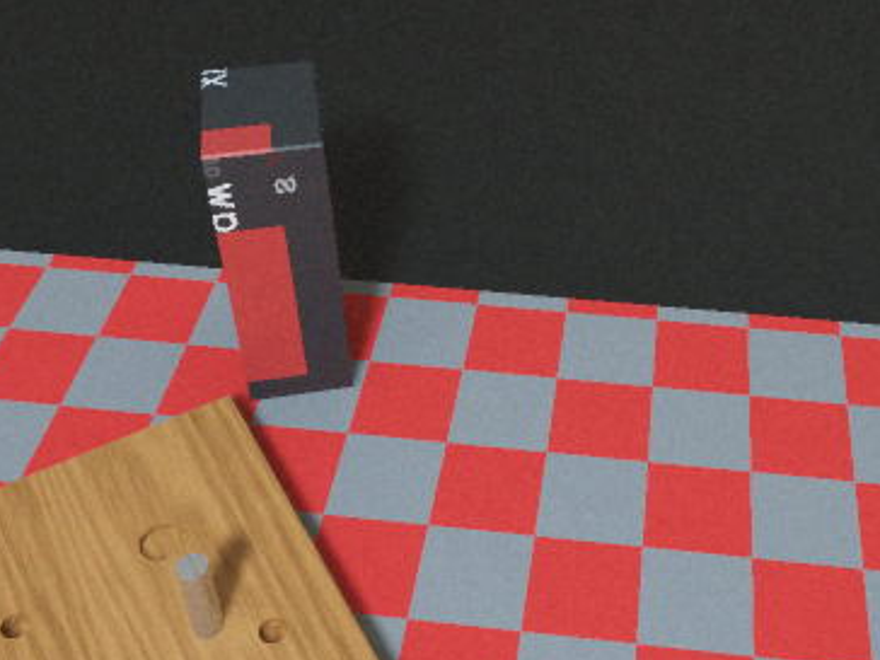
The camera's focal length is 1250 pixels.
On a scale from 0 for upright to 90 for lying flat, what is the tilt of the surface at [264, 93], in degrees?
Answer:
90
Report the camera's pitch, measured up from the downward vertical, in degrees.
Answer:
45
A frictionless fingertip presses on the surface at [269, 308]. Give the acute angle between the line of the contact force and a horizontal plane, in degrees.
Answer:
0
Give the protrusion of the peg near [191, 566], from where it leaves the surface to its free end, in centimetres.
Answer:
3
